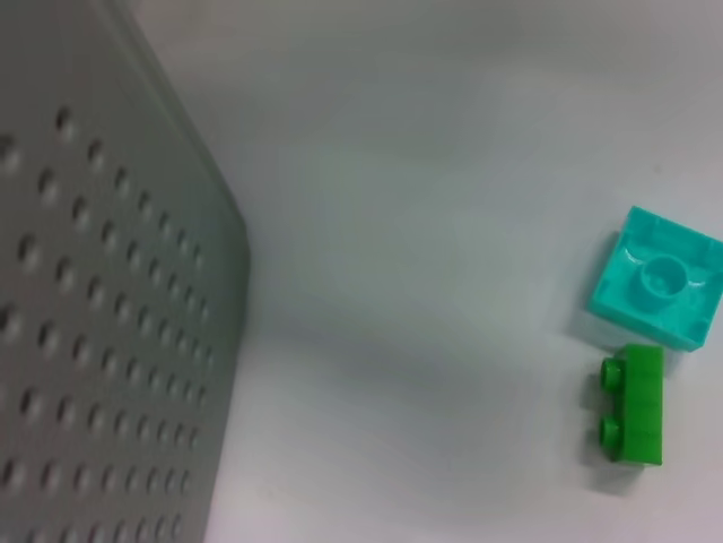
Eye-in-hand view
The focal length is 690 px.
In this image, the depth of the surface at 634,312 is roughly one hundred ninety-four millimetres.
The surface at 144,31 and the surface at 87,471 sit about one hundred eighty-four millimetres from each other.
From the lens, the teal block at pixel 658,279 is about one hundred ninety-nine millimetres away.
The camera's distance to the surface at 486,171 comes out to two hundred twenty-four millimetres.
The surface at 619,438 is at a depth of one hundred eighty-six millimetres.
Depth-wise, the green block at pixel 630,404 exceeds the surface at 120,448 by fifty-two millimetres.
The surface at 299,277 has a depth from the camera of two hundred twenty millimetres.
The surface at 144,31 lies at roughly two hundred fifty-four millimetres from the camera.
